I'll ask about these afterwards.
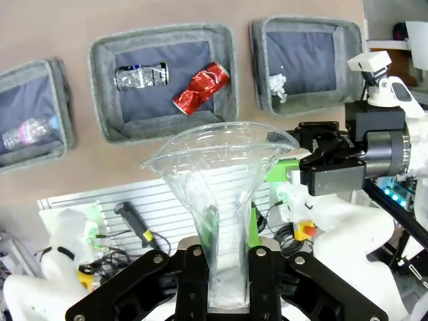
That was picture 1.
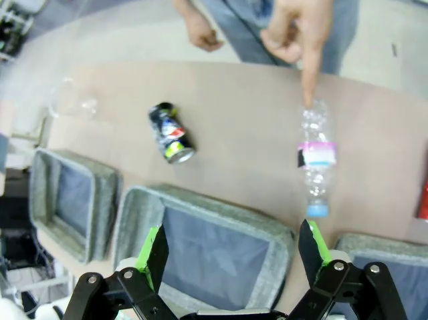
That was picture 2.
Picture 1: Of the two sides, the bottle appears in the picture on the left.
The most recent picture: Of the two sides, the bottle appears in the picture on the right.
